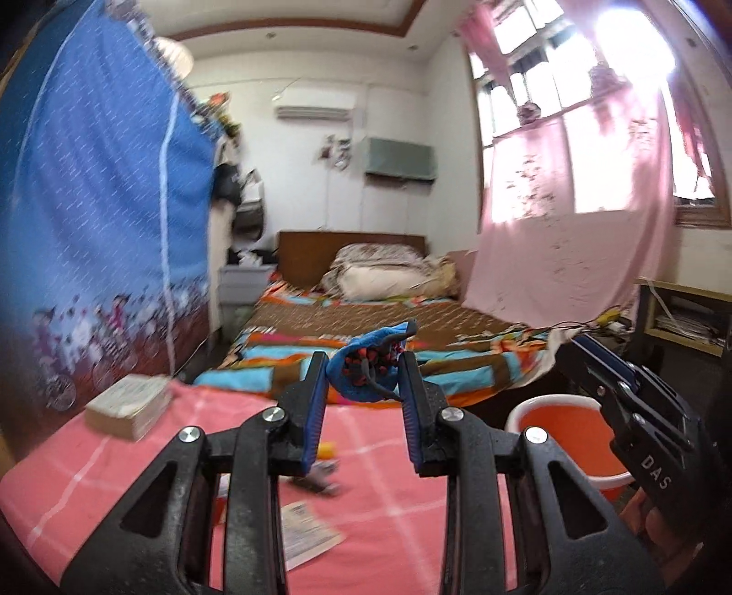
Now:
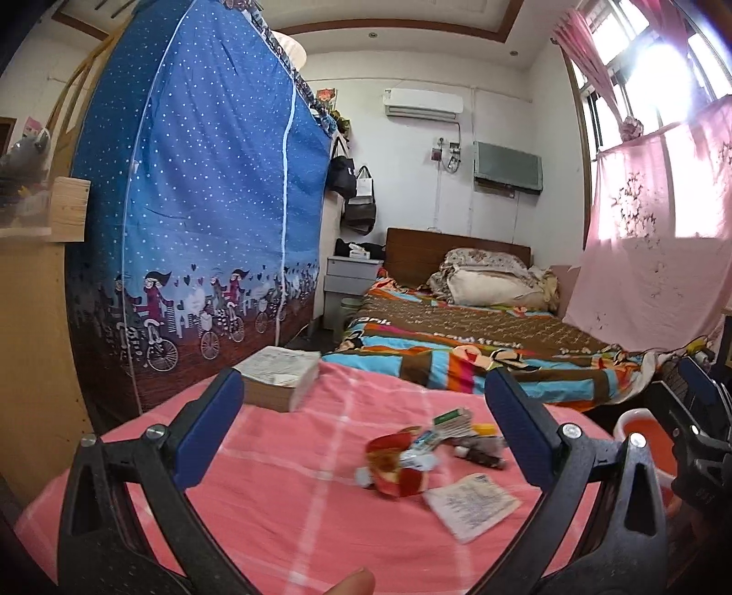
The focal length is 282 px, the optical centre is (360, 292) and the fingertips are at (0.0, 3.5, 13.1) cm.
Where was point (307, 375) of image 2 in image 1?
[152, 404]
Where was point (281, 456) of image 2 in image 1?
[121, 485]
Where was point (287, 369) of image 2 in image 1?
[134, 399]
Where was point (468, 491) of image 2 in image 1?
[282, 522]
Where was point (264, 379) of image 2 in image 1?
[110, 412]
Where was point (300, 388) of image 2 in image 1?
[143, 418]
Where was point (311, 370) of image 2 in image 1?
[159, 397]
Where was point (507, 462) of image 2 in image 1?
[337, 488]
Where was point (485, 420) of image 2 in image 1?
[325, 439]
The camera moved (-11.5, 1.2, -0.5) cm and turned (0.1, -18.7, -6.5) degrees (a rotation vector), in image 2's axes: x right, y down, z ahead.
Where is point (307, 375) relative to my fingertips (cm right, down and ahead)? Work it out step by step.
Same point in image 1: (152, 404)
Lens distortion: too large to triangulate
Depth ~ 34.6 cm
Right of the camera ~ -6.9 cm
Down from the camera ~ 10.7 cm
Offset = (right, down, depth) - fingertips = (-6.9, 10.7, 34.6) - (0.0, 3.5, 13.1) = (-6.9, 7.2, 21.5) cm
Would closing now pinch that exact spot? no
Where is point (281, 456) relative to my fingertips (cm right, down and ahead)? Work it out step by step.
Same point in image 1: (121, 485)
Lens distortion: too large to triangulate
Depth ~ 21.3 cm
Right of the camera ~ -7.1 cm
Down from the camera ~ 14.7 cm
Offset = (right, down, depth) - fingertips = (-7.1, 14.7, 21.3) - (0.0, 3.5, 13.1) = (-7.1, 11.2, 8.2) cm
Would closing now pinch that exact spot? no
